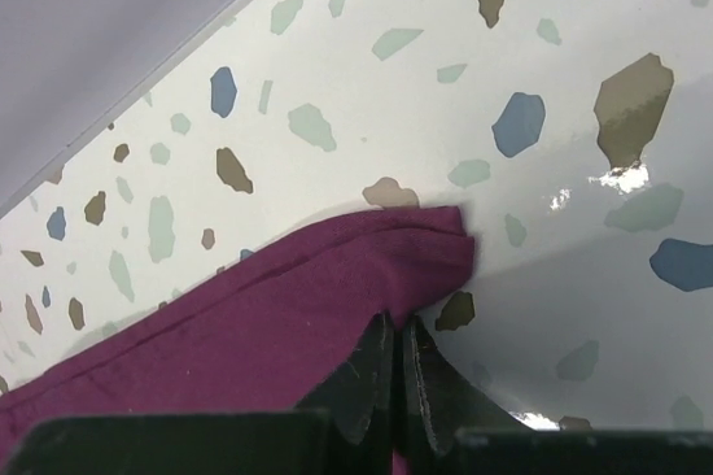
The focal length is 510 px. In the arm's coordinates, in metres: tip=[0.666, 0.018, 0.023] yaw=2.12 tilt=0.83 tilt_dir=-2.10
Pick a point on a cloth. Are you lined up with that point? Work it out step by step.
Cloth: at (252, 339)
Going straight down, the gripper lands at: (406, 324)
Error right in the picture ~ -0.059 m
Error up in the picture ~ -0.012 m
Picture right, in the arm's axes = (cos(yaw), sin(yaw)) = (cos(2.12), sin(2.12)) = (-0.522, 0.853)
Picture up, in the arm's axes = (-sin(yaw), cos(yaw)) = (-0.853, -0.522)
Move = error right * picture right + error up * picture up = -0.059 * (-0.522, 0.853) + (-0.012) * (-0.853, -0.522) = (0.041, -0.044) m
Goal = tip + move = (0.666, 0.018) + (0.041, -0.044) = (0.707, -0.026) m
Length of the move = sqrt(0.041**2 + (-0.044)**2) = 0.060 m
Lined up (within 0.02 m)? 0.060 >= 0.02, so no
